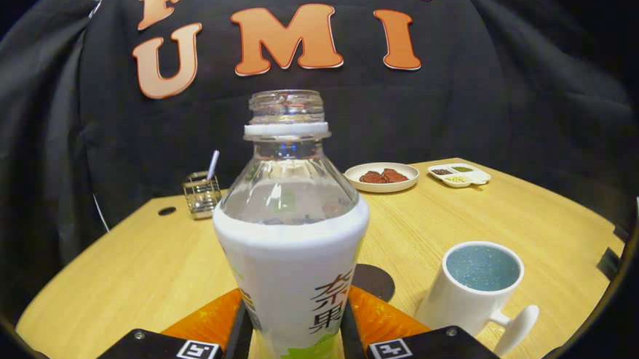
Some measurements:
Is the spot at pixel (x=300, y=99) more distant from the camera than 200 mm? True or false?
False

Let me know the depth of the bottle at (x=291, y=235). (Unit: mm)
~71 mm

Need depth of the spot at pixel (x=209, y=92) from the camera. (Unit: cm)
~62.8 cm

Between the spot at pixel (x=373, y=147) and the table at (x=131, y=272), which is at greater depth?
The spot at pixel (x=373, y=147)

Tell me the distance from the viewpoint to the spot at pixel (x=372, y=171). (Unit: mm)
~621 mm

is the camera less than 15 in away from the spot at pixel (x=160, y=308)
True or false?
True

